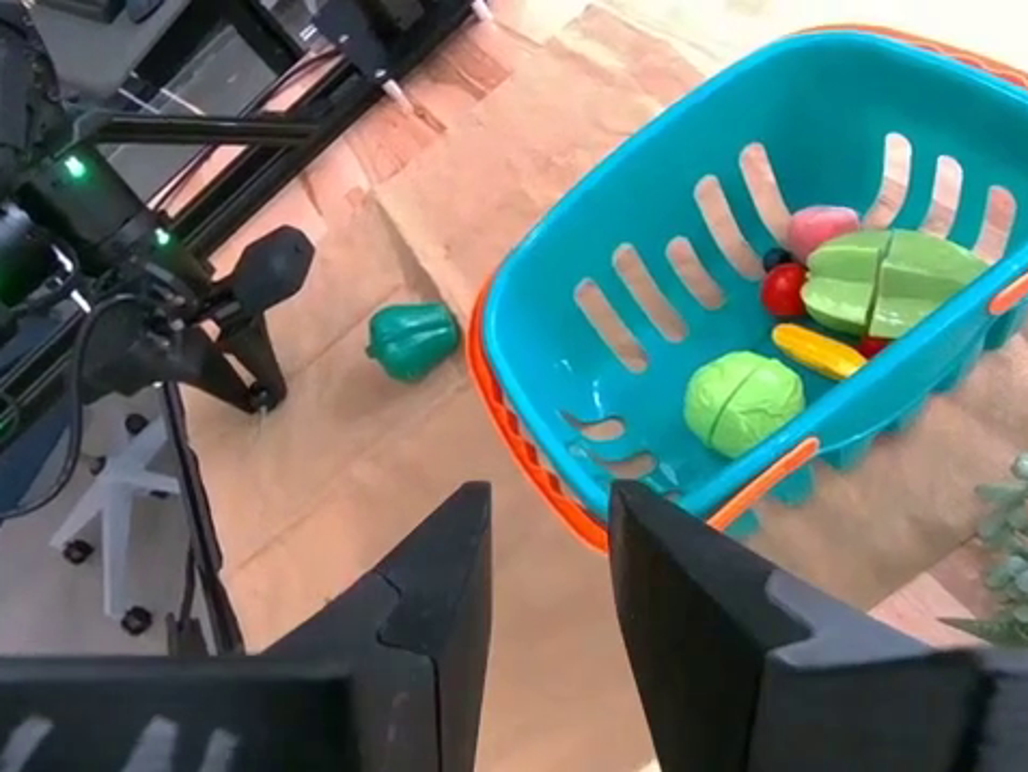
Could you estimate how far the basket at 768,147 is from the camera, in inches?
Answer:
13.7in.
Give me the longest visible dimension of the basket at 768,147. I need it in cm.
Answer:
24.4cm.
